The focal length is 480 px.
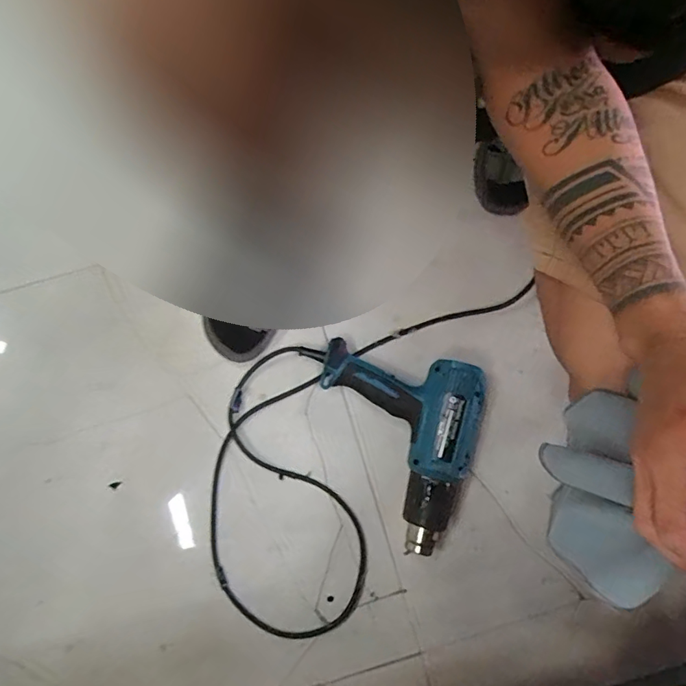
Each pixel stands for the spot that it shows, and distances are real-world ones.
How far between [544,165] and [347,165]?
0.350 m

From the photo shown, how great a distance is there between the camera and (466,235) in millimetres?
643

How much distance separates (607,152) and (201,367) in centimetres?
51.1

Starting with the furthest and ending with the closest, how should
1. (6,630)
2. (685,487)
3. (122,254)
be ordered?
(6,630)
(122,254)
(685,487)

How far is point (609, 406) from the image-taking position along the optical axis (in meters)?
0.383

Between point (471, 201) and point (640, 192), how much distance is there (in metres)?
0.420

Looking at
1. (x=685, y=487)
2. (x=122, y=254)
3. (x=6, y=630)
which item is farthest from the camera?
(x=6, y=630)

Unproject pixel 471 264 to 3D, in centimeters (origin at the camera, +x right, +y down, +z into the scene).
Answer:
(17.2, -10.5, 64.0)

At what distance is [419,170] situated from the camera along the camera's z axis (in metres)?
0.686

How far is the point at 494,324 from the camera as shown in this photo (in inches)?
24.91

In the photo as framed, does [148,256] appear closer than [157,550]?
Yes

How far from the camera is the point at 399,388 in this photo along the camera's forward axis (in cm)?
60.3

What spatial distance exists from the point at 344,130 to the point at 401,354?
0.306 metres

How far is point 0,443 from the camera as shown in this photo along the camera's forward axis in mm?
627

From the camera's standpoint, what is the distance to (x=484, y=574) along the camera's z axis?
60.6 cm

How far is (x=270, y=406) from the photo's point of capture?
624 millimetres

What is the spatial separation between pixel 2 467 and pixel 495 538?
2.116 feet

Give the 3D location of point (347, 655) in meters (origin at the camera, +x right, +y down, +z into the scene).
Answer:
(0.005, 0.385, 0.591)

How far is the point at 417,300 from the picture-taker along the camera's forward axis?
64.6 cm

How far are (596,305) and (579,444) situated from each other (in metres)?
0.117

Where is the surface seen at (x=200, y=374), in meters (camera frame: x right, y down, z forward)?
(-0.189, 0.042, 0.636)

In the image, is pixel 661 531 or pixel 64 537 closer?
pixel 661 531
